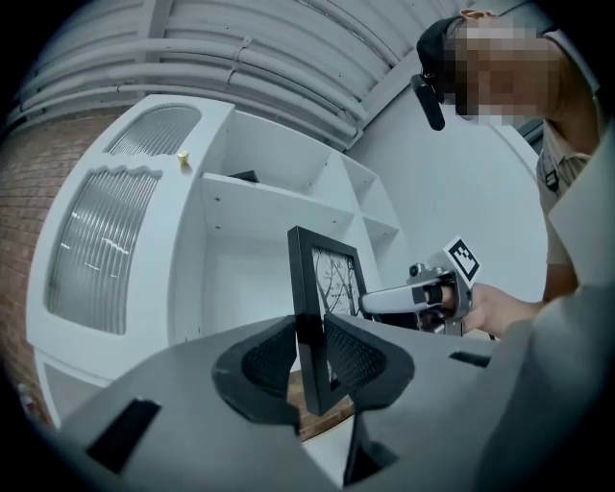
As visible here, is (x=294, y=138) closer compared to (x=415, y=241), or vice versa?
(x=294, y=138)

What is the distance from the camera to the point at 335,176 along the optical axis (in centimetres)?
51.3

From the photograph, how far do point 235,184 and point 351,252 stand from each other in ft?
0.776

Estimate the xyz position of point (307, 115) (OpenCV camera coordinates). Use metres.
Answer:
(-0.010, -0.965, 0.879)

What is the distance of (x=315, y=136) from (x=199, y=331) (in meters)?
1.470

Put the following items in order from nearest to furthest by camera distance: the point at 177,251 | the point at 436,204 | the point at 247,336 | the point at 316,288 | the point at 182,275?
1. the point at 247,336
2. the point at 316,288
3. the point at 177,251
4. the point at 182,275
5. the point at 436,204

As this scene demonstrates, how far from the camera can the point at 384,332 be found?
0.236 feet

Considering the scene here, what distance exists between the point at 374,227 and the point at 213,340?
0.541 metres

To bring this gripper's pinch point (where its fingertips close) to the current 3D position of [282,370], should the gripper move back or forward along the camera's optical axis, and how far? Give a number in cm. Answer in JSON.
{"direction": "back", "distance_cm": 2.3}

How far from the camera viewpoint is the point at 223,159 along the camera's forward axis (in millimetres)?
459

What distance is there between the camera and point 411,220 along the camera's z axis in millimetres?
798

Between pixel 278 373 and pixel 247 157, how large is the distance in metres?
0.644

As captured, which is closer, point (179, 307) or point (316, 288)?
point (316, 288)

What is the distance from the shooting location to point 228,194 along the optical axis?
26.6 cm

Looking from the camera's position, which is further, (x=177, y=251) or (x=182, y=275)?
(x=182, y=275)

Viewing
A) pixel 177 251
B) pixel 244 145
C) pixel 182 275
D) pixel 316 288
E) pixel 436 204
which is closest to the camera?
pixel 316 288

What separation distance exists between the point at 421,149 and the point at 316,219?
98.7 cm

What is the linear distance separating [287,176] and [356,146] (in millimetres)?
1094

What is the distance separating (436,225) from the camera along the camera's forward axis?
0.665m

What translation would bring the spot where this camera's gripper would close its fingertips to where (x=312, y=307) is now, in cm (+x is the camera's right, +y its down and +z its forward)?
(-0.5, 0.0, 0.6)

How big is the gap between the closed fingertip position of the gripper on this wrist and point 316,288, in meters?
0.021

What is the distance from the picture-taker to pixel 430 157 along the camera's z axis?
682 millimetres

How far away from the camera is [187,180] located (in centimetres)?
17.8

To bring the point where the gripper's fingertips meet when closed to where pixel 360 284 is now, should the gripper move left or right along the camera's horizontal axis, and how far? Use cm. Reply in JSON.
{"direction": "right", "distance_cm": 5.6}

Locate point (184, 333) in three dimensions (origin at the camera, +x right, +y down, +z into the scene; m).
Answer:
(-0.203, 0.147, 0.171)

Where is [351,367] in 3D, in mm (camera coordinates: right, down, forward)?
(27, 80, 75)

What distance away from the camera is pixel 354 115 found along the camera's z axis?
2.929ft
